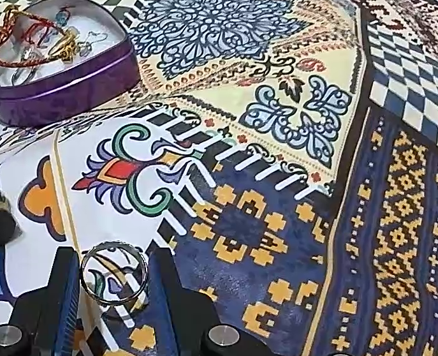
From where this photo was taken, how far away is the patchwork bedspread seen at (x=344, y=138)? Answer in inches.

8.0 in

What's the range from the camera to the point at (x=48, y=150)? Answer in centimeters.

17.2 cm

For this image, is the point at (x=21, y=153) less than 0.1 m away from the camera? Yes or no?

No

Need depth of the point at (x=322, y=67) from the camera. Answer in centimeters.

21.6 cm

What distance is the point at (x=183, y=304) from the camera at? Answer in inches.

3.7 in

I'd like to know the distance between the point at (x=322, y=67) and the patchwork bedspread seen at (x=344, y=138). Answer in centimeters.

4.3 cm

